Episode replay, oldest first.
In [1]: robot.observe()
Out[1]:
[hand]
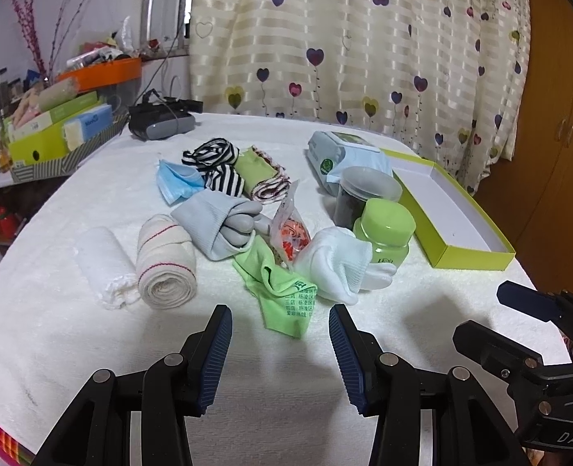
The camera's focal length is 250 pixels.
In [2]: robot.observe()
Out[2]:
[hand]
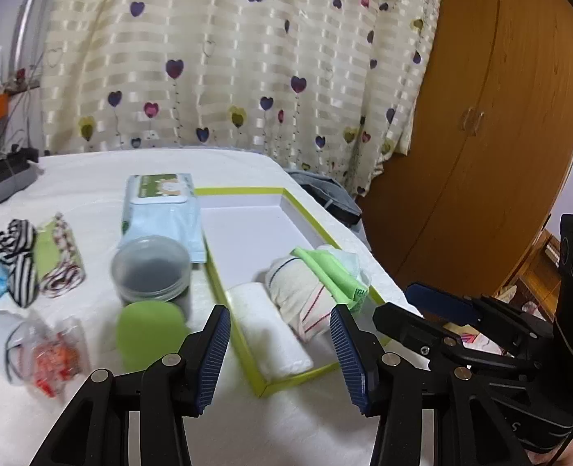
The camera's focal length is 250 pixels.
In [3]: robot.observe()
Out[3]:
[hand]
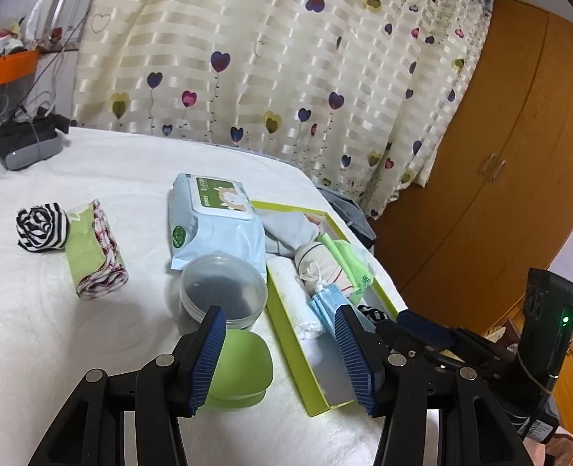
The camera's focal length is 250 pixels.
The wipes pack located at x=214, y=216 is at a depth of 9.2 inches.
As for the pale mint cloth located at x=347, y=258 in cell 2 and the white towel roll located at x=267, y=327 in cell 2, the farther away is the pale mint cloth.
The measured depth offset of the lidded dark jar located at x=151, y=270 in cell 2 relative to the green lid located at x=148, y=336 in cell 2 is 1.8 inches.
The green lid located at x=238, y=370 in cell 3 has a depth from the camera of 5.4 inches.
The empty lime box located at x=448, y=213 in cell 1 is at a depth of 13.9 inches.
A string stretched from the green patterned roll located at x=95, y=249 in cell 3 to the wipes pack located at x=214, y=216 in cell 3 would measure 4.7 inches.
